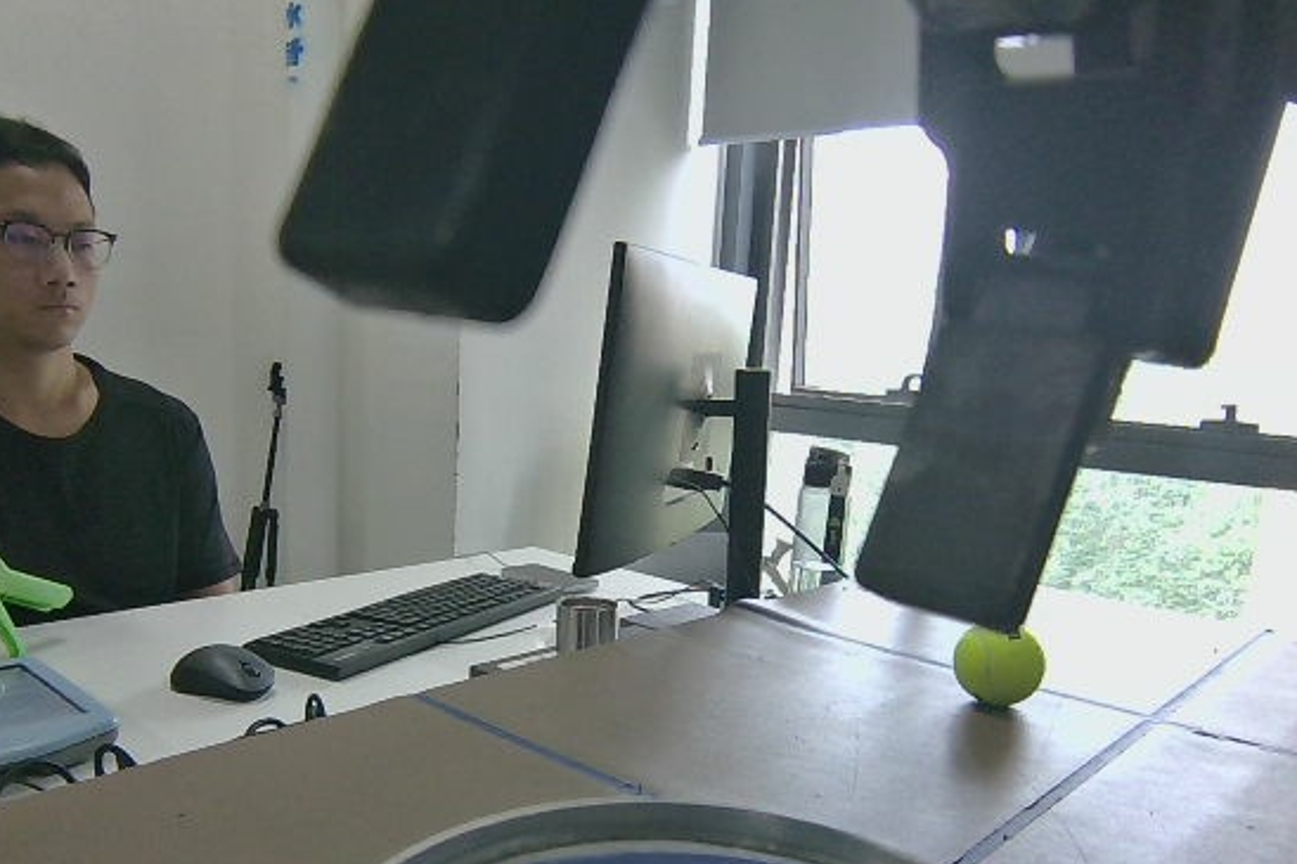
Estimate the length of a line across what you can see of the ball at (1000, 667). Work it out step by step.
Physical size ≈ 6.5 cm
Endpoints: (954, 667), (1044, 667)
Size in pixels = 1044 − 954 = 90 px
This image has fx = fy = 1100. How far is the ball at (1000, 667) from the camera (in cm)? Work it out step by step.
Depth = focal length × physical size / size in pixels = 1100 × 6.5 / 90 = 79.4 cm
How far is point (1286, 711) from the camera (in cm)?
87.6
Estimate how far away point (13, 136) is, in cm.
124.6
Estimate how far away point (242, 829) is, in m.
0.585
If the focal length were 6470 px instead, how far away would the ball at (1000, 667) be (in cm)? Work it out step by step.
Depth = focal length × physical size / size in pixels = 6470 × 6.5 / 90 = 467.3 cm
